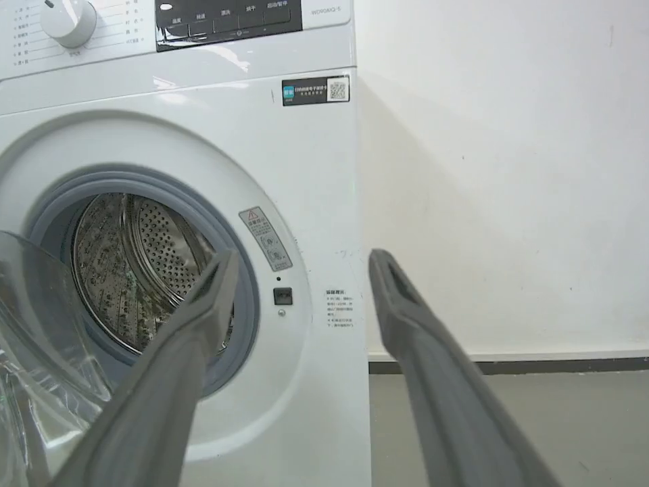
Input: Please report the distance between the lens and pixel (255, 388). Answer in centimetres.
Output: about 44.1 cm
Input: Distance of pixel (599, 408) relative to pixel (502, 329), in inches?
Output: about 10.7 in
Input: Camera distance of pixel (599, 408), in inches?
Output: about 32.4 in
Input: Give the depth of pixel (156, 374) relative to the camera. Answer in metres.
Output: about 0.067 m
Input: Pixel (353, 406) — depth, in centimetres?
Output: about 41.7 cm
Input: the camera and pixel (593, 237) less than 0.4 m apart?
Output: no
